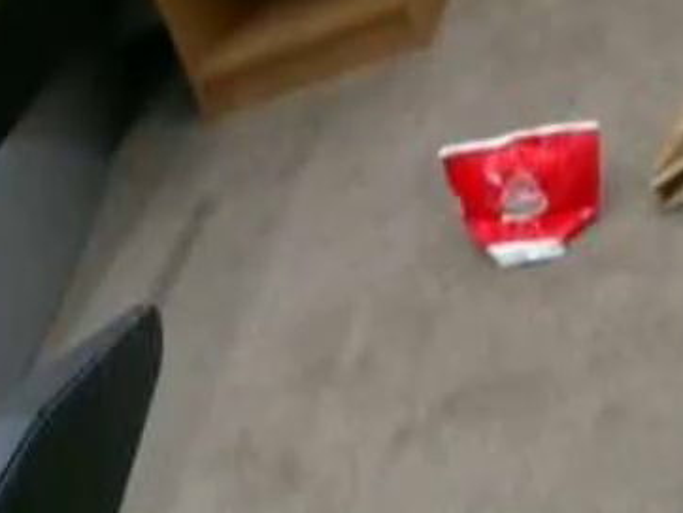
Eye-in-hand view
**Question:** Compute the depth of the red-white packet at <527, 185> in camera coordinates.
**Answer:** 92.1 cm

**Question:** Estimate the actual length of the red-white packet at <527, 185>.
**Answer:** 14.1 cm

